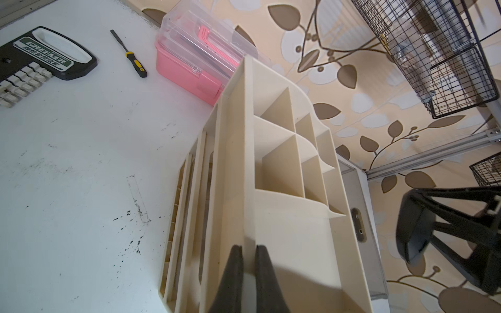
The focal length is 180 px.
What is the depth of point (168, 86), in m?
0.431
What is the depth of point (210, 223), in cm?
12.0
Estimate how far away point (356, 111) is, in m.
0.606
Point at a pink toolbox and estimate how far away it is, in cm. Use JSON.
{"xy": [202, 49], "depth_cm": 37.7}
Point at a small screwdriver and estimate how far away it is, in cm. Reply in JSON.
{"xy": [129, 54], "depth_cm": 39.8}
